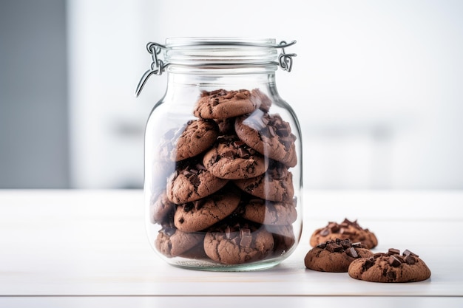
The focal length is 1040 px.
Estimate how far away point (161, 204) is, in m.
0.819
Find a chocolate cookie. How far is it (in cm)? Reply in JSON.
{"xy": [390, 267], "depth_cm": 78.5}
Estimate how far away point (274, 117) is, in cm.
82.5
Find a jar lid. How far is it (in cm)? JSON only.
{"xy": [215, 55], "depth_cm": 83.7}
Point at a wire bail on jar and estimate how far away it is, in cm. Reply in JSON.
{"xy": [163, 66], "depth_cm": 86.5}
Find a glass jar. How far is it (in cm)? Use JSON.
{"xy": [222, 155], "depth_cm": 78.5}
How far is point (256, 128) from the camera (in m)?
0.800
